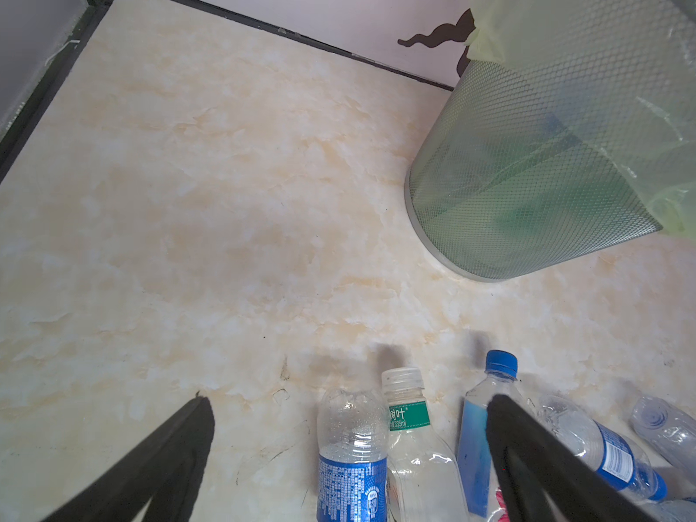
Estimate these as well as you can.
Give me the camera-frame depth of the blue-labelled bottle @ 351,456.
approximately 233 millimeters
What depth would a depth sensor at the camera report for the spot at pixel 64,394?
approximately 239 millimeters
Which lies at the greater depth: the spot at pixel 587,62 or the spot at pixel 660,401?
the spot at pixel 660,401
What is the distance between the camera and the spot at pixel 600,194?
approximately 210 millimeters
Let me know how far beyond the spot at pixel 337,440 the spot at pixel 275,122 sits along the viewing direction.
approximately 145 millimeters
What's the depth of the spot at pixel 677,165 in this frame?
approximately 161 millimeters
